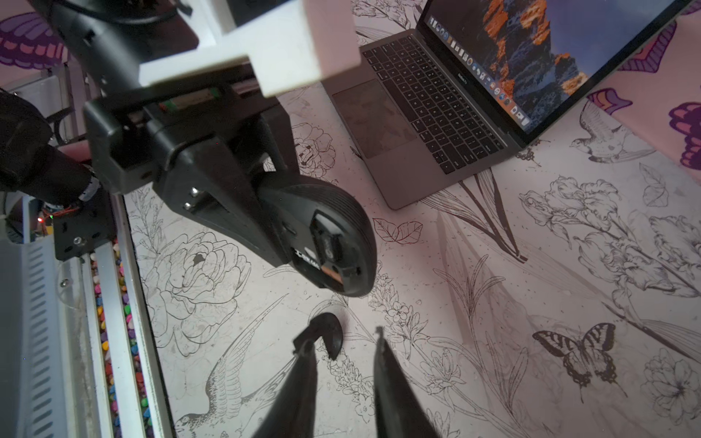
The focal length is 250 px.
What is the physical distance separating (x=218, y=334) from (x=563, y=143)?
537mm

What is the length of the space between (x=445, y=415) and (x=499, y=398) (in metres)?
0.06

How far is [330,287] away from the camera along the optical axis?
13.6 centimetres

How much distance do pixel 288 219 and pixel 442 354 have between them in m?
0.24

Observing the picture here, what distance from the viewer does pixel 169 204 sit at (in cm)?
14.4

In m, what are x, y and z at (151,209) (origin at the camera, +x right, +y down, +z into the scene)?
(-0.280, -0.007, 0.357)

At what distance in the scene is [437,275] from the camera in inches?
11.96

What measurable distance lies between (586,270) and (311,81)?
38.9 centimetres

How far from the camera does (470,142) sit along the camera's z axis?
366 millimetres

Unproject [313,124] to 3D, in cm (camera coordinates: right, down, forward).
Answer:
(-5.0, -13.9, 40.6)

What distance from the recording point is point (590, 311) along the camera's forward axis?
28.1cm

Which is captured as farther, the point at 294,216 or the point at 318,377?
the point at 318,377

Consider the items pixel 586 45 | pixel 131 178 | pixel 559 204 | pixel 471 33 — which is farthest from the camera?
pixel 471 33

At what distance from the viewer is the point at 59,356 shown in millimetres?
284

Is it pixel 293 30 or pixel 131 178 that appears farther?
pixel 131 178

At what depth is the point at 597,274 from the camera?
0.30 metres

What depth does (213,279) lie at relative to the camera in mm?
314

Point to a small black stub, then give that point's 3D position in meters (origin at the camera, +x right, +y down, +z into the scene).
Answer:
(332,337), at (-0.013, 0.128, 0.276)
